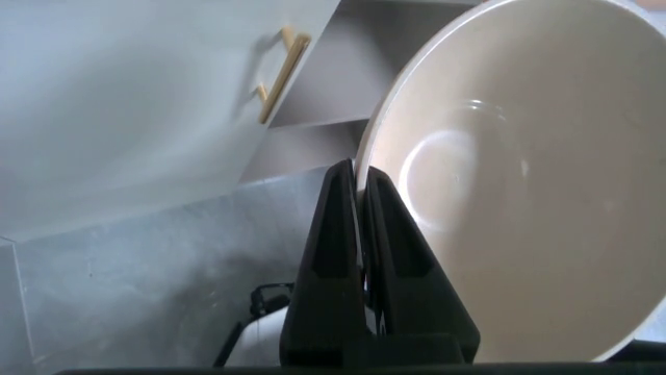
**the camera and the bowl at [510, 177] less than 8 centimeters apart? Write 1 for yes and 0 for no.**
0

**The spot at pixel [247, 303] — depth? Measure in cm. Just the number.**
86.1

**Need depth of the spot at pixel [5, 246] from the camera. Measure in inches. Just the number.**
25.2

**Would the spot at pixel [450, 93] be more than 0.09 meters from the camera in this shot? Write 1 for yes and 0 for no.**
1

